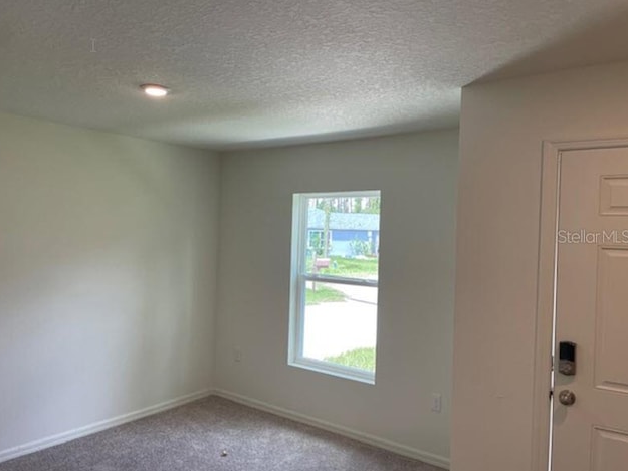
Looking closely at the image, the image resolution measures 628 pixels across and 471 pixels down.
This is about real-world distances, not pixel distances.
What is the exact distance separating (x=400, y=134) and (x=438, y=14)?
2005mm

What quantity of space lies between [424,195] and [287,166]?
1.28 meters

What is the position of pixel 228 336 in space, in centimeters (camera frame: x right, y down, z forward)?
(-78, 93, 466)

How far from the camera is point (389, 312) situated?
3669 millimetres

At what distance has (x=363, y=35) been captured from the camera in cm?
180

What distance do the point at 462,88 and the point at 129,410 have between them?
11.3 feet

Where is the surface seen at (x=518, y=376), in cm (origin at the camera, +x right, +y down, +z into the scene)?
(90, 62, 222)

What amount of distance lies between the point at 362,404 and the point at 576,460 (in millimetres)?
1876

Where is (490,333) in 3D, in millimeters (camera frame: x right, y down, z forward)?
(800, 445, 2299)

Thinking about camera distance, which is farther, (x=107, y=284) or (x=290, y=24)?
(x=107, y=284)

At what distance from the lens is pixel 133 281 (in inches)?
160

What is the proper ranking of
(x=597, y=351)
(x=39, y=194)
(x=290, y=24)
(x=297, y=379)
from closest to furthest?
(x=290, y=24)
(x=597, y=351)
(x=39, y=194)
(x=297, y=379)

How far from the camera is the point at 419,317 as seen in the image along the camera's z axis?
11.6ft

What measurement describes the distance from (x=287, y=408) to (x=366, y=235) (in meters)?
1.60

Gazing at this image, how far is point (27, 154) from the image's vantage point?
133 inches

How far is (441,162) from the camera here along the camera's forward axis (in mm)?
3441

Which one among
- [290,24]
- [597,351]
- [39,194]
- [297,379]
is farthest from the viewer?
[297,379]

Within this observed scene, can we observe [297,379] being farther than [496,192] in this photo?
Yes

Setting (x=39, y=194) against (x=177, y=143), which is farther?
(x=177, y=143)

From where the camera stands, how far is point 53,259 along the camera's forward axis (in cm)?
353

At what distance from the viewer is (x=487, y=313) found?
231cm

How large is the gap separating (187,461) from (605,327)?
8.71ft

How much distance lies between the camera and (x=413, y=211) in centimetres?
356
